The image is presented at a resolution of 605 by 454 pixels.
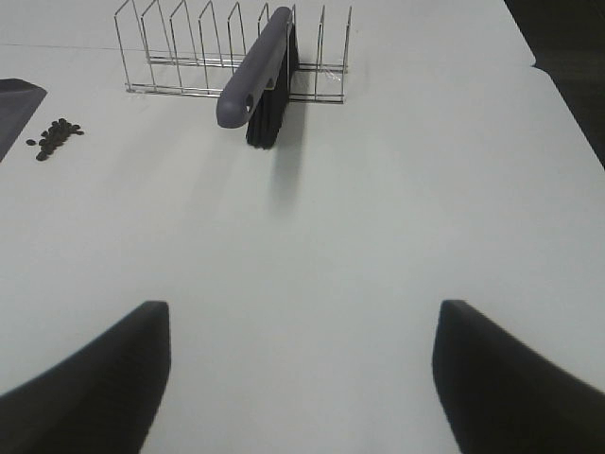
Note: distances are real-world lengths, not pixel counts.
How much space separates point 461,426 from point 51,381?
0.272 feet

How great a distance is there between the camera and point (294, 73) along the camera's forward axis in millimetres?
692

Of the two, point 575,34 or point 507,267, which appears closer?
point 507,267

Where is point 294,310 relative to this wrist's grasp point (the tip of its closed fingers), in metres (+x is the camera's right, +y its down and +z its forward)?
(-0.008, 0.057, 0.295)

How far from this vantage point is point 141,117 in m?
0.611

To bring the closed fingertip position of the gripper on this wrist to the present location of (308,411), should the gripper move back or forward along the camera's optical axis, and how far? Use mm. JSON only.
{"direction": "forward", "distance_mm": 236}

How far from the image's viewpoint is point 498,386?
0.291ft

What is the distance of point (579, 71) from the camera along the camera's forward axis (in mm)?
2070

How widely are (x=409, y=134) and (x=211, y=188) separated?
25.5 centimetres

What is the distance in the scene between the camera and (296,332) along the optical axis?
40.0 centimetres

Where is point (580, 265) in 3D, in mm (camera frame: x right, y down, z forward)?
(264, 52, 454)

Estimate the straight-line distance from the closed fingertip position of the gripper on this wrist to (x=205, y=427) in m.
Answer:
0.270

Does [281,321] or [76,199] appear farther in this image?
[76,199]

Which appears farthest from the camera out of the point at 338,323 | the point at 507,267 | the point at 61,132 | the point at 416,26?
the point at 416,26

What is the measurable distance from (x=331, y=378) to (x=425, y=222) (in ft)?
0.646

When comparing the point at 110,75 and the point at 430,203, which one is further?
the point at 110,75

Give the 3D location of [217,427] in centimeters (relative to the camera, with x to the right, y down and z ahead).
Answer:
(-6.2, 15.8, 34.8)

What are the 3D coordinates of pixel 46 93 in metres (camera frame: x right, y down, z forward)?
(-0.345, -0.158, 0.643)

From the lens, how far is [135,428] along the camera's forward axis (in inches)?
3.82

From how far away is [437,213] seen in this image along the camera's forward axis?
499 mm

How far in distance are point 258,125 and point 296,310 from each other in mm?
237

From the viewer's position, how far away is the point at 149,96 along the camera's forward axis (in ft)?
2.113

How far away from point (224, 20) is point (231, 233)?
0.478 meters

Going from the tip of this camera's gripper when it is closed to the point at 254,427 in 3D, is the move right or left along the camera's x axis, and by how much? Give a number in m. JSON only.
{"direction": "left", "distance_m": 0.036}

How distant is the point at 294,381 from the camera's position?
0.372m

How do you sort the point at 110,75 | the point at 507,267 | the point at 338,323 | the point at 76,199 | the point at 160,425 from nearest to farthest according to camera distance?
the point at 160,425 < the point at 338,323 < the point at 507,267 < the point at 76,199 < the point at 110,75

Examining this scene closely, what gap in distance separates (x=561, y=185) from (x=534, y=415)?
20.53 inches
